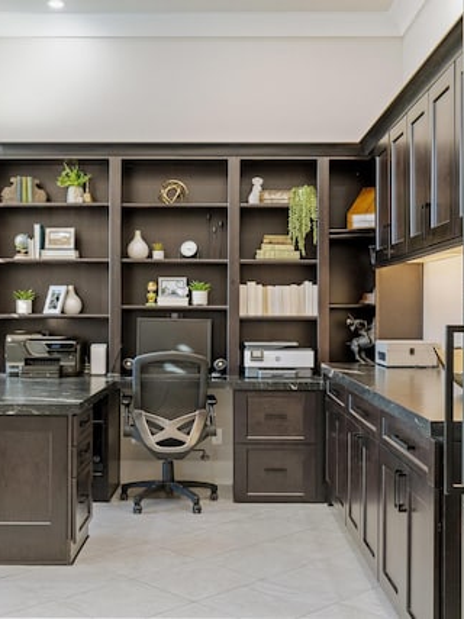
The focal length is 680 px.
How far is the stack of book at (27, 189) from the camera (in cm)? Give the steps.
Endpoints: (14, 194), (47, 195)
True size ≈ 24.5 cm
Size in the image = sqrt((47 - 14)^2 + (195 - 194)^2) = 33 px
Depth = focal length * true size / size in the image = 680 * 24.5 / 33 = 504.8 cm
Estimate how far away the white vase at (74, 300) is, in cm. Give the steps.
Endpoints: (72, 285), (68, 315)
True size ≈ 22.9 cm
Size in the image = sqrt((72 - 68)^2 + (315 - 285)^2) = 30 px
Depth = focal length * true size / size in the image = 680 * 22.9 / 30 = 519.1 cm
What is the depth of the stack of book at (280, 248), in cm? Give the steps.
Endpoints: (255, 251), (300, 252)
True size ≈ 32.9 cm
Size in the image = sqrt((300 - 255)^2 + (252 - 251)^2) = 45 px
Depth = focal length * true size / size in the image = 680 * 32.9 / 45 = 497.2 cm
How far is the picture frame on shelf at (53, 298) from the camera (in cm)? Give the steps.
Endpoints: (58, 285), (52, 314)
True size ≈ 23.0 cm
Size in the image = sqrt((58 - 52)^2 + (314 - 285)^2) = 30 px
Depth = focal length * true size / size in the image = 680 * 23.0 / 30 = 521.3 cm
